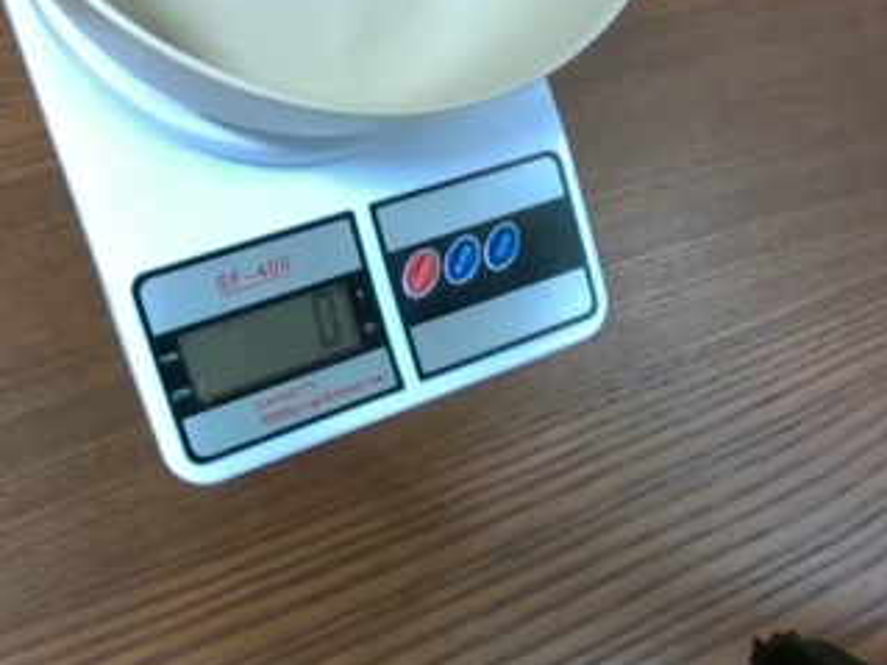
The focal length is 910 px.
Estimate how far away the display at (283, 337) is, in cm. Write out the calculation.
True span: about 5.0 cm
Edge pixels: (189, 371), (352, 314)
Span in pixels = sqrt((352 - 189)^2 + (371 - 314)^2) = 173 px
Distance = focal length * true span / span in pixels = 910 * 5.0 / 173 = 26.3 cm
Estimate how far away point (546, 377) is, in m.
0.303
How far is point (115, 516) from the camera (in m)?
0.258
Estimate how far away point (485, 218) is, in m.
0.279
